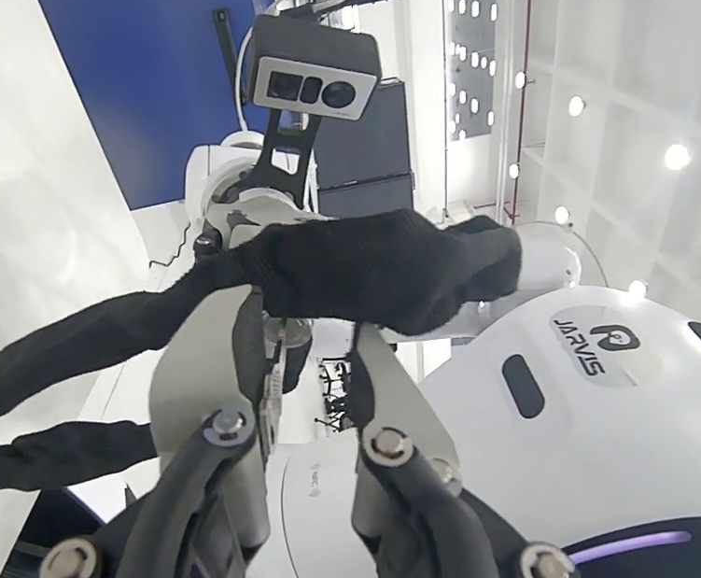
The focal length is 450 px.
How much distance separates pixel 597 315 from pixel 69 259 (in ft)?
1.680

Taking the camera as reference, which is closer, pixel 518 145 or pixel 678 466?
pixel 678 466

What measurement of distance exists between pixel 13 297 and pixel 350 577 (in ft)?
1.307

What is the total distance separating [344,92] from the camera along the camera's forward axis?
24.7cm

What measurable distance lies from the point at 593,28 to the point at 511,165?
1.979 m

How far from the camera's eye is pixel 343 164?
399.1 cm

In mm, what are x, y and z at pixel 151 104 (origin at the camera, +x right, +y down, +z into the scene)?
(-332, -310, 742)

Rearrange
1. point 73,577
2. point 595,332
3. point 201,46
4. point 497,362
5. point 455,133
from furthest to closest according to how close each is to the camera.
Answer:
point 455,133 > point 201,46 > point 497,362 > point 595,332 > point 73,577

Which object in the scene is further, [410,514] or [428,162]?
[428,162]

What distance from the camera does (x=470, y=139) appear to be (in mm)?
6648

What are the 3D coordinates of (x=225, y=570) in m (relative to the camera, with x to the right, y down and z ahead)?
(-0.023, 0.052, 0.076)

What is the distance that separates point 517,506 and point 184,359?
32.0cm

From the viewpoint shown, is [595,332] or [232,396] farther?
[595,332]

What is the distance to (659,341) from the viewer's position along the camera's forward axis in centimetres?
35.9

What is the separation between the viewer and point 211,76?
28.77 inches

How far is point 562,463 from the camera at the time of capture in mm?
323

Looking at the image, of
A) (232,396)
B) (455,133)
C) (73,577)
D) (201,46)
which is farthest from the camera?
(455,133)

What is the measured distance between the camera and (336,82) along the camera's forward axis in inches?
9.46

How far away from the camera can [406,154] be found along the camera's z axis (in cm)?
398.6

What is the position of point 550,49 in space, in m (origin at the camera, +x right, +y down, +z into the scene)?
(2.495, -2.985, 5.957)

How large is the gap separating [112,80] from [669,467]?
868 millimetres

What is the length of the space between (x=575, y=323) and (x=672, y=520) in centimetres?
16.3

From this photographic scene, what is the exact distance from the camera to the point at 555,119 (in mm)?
6068
